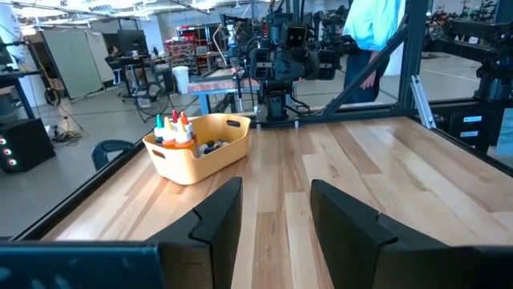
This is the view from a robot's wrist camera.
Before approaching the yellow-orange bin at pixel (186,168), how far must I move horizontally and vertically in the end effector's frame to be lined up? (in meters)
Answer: left by 0.140 m, down by 0.141 m
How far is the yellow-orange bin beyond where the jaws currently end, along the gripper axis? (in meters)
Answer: about 0.326 m
